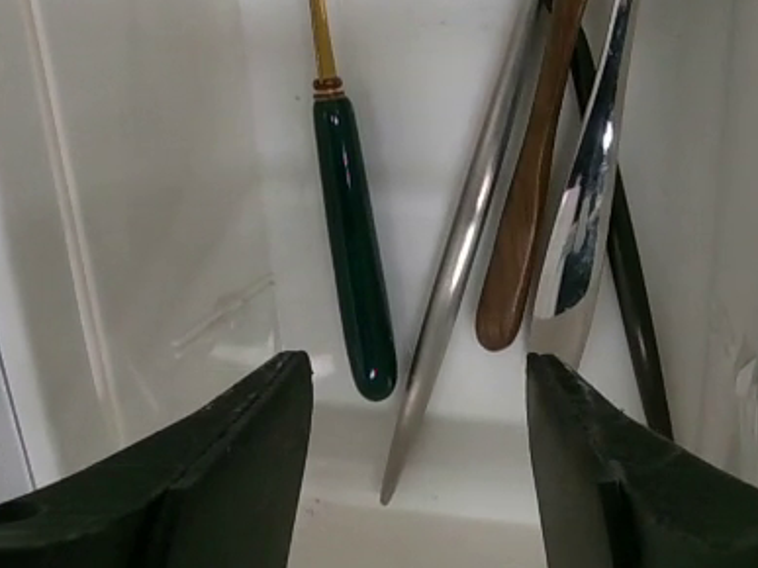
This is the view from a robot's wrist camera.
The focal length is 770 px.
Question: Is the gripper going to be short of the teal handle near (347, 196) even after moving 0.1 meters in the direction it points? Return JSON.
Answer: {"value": false}

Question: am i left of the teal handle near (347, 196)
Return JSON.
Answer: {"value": false}

